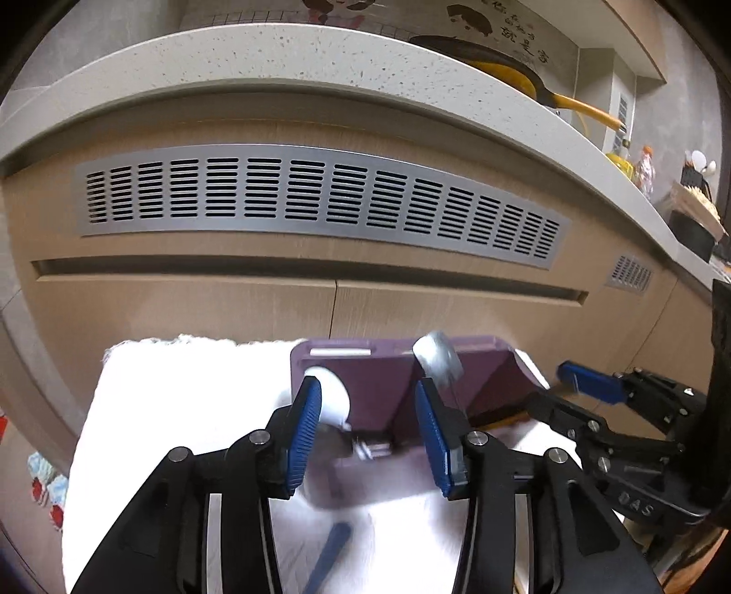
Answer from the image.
Is it the case that point (211,458) is closer to the camera than point (578,303)?
Answer:
Yep.
Is it the case that point (379,280) is closer to the camera than point (424,512)?
Answer:
Nope.
Is it the case that point (322,459) is closer to the camera than point (161,136)?
Answer:
Yep.
please estimate depth for point (492,374)
Give it in centimeters.
Answer:
24.0 centimeters.
Between point (379,280) and point (492,374), how far is it? Give it in centimeters.
Answer:
15.4 centimeters.
